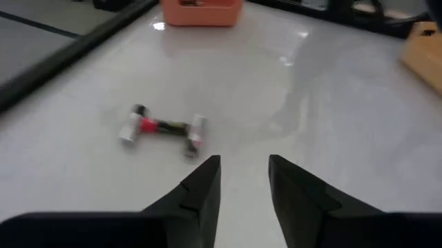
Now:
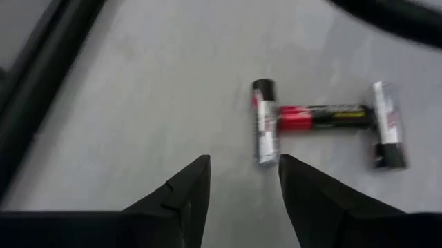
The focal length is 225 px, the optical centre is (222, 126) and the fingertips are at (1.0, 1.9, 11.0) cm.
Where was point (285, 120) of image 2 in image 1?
[144, 123]
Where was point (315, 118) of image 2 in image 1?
[159, 124]
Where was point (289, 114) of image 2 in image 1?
[146, 121]
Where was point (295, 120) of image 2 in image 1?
[149, 124]
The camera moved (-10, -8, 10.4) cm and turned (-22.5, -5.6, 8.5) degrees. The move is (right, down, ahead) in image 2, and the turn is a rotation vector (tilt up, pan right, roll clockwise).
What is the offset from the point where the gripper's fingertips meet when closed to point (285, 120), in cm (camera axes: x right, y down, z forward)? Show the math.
Match in image 1: (144, 123)
Lens distortion: small
Corrected for the turn = (144, 123) rotated by (22.5, 5.6, -8.5) degrees = (157, 42)
Shift in x = 157 - 285 = -128 px
Pixels from centre = 157 - 222 = -65 px
Depth = (focal length × move right - pixels from centre × move ahead) / shift = (225 × (-10) - (-65) × 10.4) / (-128) = (-2250 - (-676)) / (-128) = -1574 / (-128) = 12.3 cm
Right of the camera = (x - centre x) × depth / focal length = (285 - 222) × 12.3 / 225 = 3.4 cm
Down from the camera = (y - centre y) × depth / focal length = (120 - 126) × 12.3 / 225 = -0.3 cm
From the fingertips = (right, down, depth) - fingertips = (3.4, -0.3, 12.3) - (1.0, 1.9, 11.0) = (2.4, -2.2, 1.3) cm
Between the fingers? no
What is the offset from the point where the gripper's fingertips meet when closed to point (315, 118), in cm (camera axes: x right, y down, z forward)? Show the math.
Match in image 1: (159, 124)
Lens distortion: small
Corrected for the turn = (159, 124) rotated by (22.5, 5.6, -8.5) degrees = (172, 41)
Shift in x = 172 - 315 = -143 px
Pixels from centre = 172 - 222 = -50 px
Depth = (focal length × move right - pixels from centre × move ahead) / shift = (225 × (-10) - (-50) × 10.4) / (-143) = (-2250 - (-520)) / (-143) = -1730 / (-143) = 12.1 cm
Right of the camera = (x - centre x) × depth / focal length = (315 - 222) × 12.1 / 225 = 5.0 cm
Down from the camera = (y - centre y) × depth / focal length = (118 - 126) × 12.1 / 225 = -0.4 cm
From the fingertips = (right, down, depth) - fingertips = (5.0, -0.4, 12.1) - (1.0, 1.9, 11.0) = (4.0, -2.3, 1.1) cm
Between the fingers? no
